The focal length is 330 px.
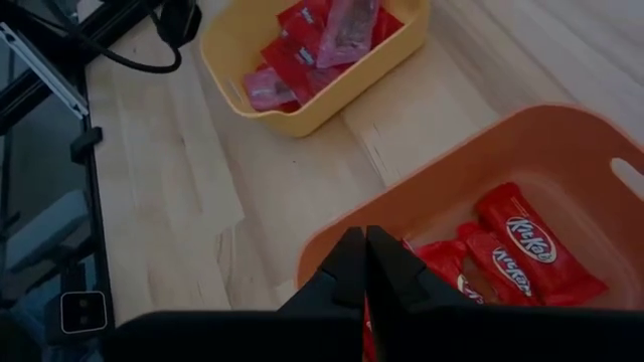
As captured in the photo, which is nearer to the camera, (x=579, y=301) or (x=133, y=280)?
(x=579, y=301)

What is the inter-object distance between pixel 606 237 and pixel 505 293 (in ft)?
0.255

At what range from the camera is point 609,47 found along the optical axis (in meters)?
0.255

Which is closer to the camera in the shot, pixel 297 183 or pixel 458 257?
pixel 458 257

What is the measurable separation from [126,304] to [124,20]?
44.3 cm

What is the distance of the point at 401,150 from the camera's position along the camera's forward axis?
29.5cm

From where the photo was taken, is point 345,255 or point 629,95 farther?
point 629,95

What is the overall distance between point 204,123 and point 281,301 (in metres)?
0.236

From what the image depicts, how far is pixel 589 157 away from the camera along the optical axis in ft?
0.667

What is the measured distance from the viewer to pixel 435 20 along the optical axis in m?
0.321

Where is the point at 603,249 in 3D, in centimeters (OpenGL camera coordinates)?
(18.7, -4.4, -21.8)

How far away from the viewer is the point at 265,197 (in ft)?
1.101

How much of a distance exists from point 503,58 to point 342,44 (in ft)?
0.484

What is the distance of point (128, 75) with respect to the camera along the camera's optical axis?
1.625 ft

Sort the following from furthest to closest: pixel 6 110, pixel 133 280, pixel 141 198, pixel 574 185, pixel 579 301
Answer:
pixel 6 110
pixel 141 198
pixel 133 280
pixel 574 185
pixel 579 301

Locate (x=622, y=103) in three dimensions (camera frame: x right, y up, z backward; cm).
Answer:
(22.1, 6.0, -24.0)

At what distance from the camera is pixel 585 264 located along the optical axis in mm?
219

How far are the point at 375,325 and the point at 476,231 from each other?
0.183m

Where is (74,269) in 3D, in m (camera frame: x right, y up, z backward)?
(-0.285, -0.098, -0.367)

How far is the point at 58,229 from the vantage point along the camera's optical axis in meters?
0.752

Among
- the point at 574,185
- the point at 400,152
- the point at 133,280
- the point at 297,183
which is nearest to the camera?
the point at 574,185

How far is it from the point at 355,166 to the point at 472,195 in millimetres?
105

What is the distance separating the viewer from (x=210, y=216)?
355 mm
